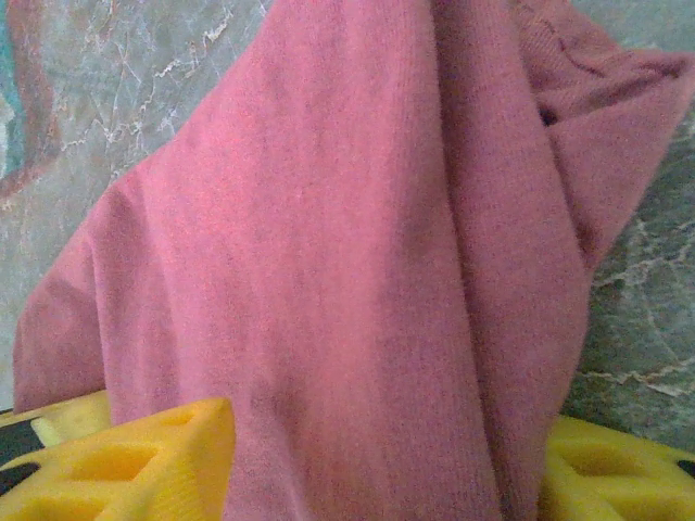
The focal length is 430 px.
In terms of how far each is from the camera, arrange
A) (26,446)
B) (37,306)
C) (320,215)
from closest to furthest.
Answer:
(320,215) → (26,446) → (37,306)

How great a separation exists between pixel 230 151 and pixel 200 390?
7.6 cm

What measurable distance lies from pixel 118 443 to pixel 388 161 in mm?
67

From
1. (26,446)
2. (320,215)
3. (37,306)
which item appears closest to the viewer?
(320,215)

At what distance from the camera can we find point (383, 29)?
0.08m

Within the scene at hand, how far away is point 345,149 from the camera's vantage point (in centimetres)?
9.2

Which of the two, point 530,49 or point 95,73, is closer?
point 530,49

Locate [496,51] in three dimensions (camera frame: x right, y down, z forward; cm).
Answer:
(2.6, -3.6, 7.4)

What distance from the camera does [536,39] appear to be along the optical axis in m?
0.08

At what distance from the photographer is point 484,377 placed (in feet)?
0.24

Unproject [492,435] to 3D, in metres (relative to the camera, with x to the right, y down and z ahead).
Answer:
(0.024, 0.030, 0.071)

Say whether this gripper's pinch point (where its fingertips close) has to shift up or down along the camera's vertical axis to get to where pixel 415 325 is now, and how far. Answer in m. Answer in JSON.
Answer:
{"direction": "up", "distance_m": 0.024}

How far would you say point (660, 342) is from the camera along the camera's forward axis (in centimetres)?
7.1

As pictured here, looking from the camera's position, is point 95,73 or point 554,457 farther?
point 95,73

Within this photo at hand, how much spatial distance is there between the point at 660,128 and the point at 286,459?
110mm

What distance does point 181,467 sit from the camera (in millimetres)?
67

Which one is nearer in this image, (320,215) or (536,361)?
(536,361)

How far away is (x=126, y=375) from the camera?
15.6cm

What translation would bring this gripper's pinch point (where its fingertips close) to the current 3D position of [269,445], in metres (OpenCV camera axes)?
(-0.023, 0.017, 0.023)

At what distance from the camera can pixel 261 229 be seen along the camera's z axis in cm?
11.7

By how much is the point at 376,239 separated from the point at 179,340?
0.10 metres

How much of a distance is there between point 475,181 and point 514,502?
0.06 m

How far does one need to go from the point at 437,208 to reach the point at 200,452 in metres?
0.06

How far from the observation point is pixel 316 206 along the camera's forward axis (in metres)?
0.10

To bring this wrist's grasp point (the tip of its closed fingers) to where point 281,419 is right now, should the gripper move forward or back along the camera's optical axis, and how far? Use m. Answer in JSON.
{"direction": "forward", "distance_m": 0.020}

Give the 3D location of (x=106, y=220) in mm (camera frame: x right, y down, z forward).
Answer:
(-90, -13, 154)

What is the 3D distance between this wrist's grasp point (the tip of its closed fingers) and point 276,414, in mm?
30
